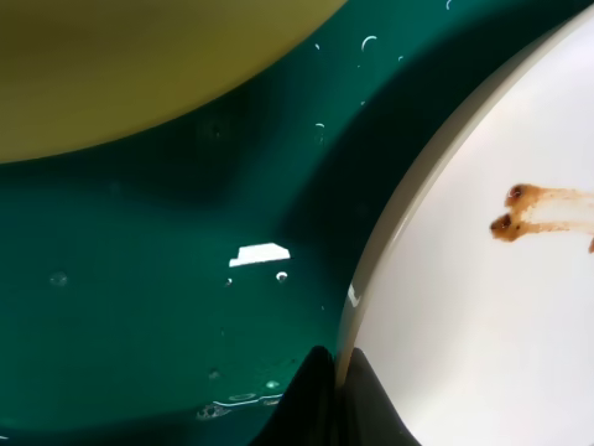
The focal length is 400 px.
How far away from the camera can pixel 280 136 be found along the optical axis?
10.1 centimetres

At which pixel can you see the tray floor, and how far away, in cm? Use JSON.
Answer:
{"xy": [124, 273], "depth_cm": 11.5}

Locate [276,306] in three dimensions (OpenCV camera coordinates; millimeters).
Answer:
(-6, 26, 127)

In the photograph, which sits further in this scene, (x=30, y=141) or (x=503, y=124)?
(x=503, y=124)

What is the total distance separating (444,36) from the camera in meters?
0.092

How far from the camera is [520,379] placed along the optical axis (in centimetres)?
13.0

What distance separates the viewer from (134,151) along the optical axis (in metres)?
0.099

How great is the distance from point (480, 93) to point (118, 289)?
11.1cm

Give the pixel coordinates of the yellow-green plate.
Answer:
(100, 62)

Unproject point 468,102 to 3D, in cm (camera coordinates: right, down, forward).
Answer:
(4.5, -3.2, 10.1)

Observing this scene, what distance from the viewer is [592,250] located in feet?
0.386

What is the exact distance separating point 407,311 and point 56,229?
0.093 m

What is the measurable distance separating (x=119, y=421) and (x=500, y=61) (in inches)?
6.36

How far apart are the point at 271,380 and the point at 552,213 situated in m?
0.106

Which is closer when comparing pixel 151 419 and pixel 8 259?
pixel 8 259

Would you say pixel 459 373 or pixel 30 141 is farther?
pixel 459 373

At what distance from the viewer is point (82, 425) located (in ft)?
0.458

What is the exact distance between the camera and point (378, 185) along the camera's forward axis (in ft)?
0.364

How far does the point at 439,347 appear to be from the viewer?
0.375 ft
